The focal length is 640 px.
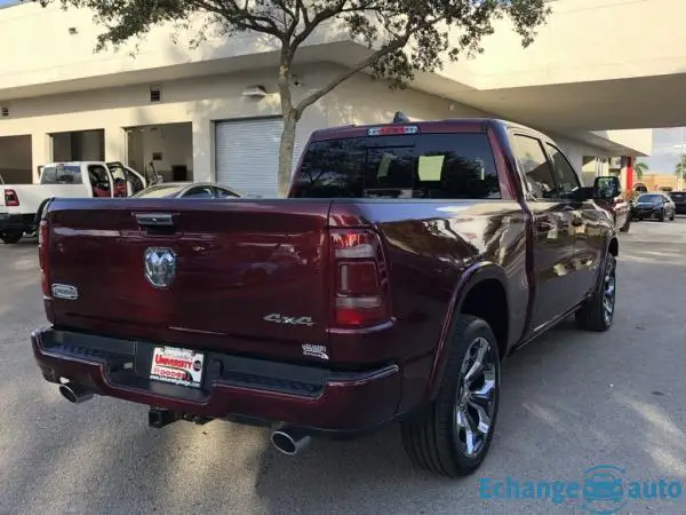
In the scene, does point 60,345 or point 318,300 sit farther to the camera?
point 60,345

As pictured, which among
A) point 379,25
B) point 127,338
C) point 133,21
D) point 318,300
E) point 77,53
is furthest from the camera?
point 77,53

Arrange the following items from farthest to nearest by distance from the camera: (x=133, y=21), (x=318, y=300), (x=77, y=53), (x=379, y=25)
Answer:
1. (x=77, y=53)
2. (x=379, y=25)
3. (x=133, y=21)
4. (x=318, y=300)

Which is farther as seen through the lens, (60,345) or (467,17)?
(467,17)

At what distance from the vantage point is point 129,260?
122 inches

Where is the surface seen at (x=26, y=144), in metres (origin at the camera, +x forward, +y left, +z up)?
(29.19, 14.41, 5.13)

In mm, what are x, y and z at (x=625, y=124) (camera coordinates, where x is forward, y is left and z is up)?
(30125, -13311, 6265)

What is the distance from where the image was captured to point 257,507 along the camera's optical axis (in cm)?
316

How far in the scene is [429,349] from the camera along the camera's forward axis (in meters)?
2.97

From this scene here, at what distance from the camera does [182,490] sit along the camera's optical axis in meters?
3.34

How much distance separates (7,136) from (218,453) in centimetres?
2612

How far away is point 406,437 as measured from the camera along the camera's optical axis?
10.8 ft

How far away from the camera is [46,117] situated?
23.0 metres

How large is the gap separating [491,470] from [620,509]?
679 mm

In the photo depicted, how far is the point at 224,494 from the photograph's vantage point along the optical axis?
10.8 ft

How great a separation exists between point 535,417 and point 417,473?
121cm

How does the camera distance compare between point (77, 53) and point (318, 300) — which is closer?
point (318, 300)

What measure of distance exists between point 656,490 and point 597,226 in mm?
3089

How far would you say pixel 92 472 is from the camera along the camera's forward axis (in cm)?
355

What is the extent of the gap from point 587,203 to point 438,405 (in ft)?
10.7

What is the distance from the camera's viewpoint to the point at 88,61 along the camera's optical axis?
63.6 feet

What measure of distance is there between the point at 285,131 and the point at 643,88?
13.2m

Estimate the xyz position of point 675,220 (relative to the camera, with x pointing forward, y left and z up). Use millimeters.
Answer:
(35125, -18216, 2038)
